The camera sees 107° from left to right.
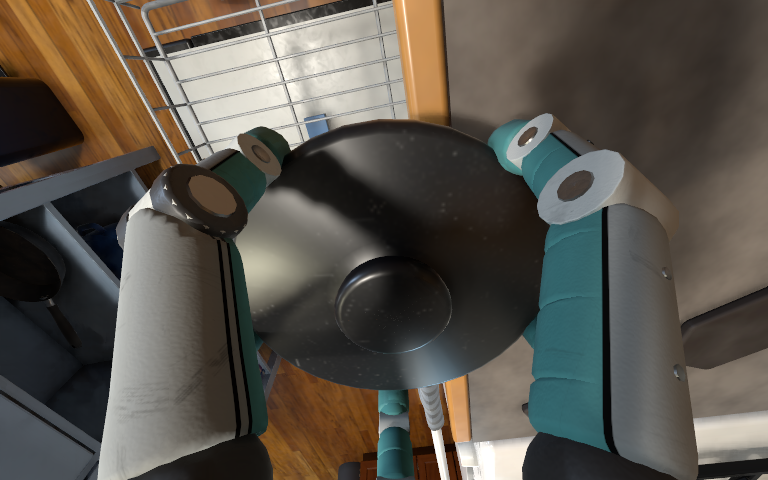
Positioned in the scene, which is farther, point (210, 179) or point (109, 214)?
point (109, 214)

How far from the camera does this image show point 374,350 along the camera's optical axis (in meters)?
0.129

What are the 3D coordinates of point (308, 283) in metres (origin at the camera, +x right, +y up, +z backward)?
(-0.033, -0.019, -0.125)

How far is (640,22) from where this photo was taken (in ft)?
0.447

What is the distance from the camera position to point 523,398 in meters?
0.292

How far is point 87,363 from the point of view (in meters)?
0.980

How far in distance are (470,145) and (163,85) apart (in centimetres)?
103.3

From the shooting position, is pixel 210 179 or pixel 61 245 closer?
pixel 210 179

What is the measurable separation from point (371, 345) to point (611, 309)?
3.96 inches

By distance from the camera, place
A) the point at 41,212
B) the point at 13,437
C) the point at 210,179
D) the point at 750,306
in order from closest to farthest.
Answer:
the point at 210,179 < the point at 750,306 < the point at 13,437 < the point at 41,212

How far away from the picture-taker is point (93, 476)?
671 mm

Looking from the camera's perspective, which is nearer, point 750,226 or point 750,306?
point 750,226

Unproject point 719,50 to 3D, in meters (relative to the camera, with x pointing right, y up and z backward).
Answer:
(0.168, 0.095, -0.143)

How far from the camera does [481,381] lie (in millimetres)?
277

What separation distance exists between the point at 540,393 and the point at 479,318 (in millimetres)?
98

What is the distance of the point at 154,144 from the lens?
1032mm

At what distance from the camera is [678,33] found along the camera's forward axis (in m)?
0.139

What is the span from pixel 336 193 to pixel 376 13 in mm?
413

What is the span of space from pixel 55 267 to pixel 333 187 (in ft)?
3.372

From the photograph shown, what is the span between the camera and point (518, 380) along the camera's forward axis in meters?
0.277

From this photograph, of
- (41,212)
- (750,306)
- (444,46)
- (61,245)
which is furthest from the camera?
(61,245)

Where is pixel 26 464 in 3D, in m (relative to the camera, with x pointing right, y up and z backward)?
(-0.716, -0.450, -0.571)

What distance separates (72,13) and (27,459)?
3.808 ft
